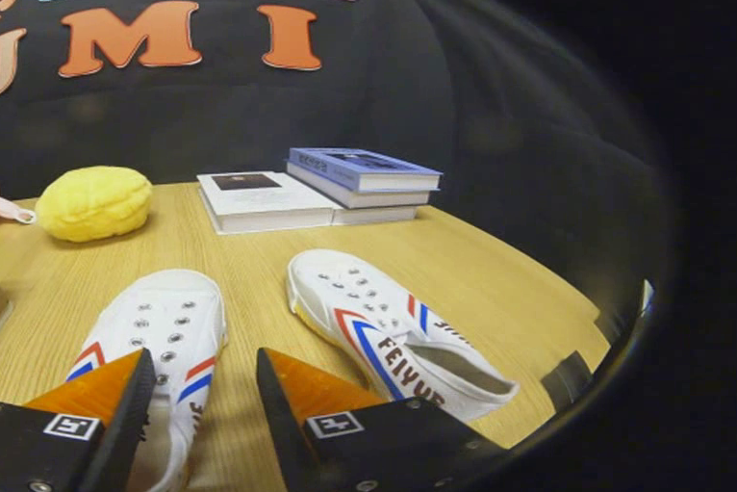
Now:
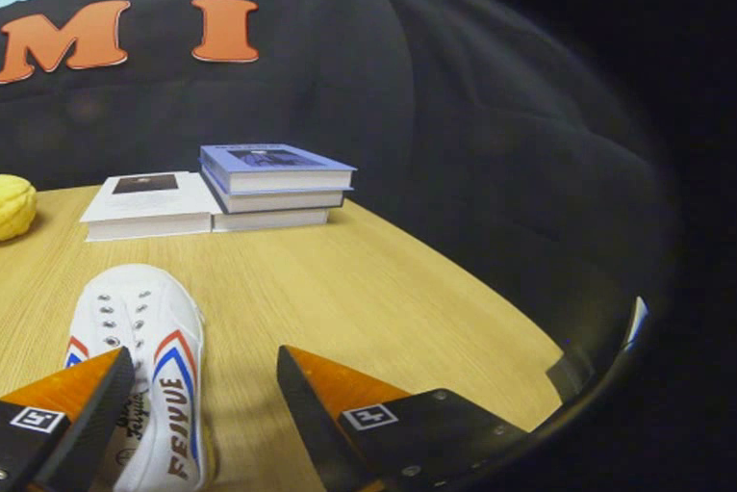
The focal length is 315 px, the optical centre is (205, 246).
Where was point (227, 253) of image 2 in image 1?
[359, 244]
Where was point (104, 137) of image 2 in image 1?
[177, 136]
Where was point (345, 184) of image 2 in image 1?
[434, 186]
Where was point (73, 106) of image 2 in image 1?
[142, 104]
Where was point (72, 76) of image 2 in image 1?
[143, 74]
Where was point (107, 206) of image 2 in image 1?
[230, 201]
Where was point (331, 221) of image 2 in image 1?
[418, 218]
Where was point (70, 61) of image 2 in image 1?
[142, 58]
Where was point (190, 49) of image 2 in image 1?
[260, 55]
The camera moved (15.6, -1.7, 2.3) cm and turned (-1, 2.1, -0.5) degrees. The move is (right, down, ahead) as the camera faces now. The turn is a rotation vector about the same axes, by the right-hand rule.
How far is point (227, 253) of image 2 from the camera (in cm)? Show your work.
Same point in image 1: (359, 244)
Lens distortion: too large to triangulate
Depth ≈ 34.6 cm
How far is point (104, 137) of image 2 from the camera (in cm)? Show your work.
Same point in image 1: (177, 136)
Lens distortion: too large to triangulate
Depth ≈ 70.8 cm
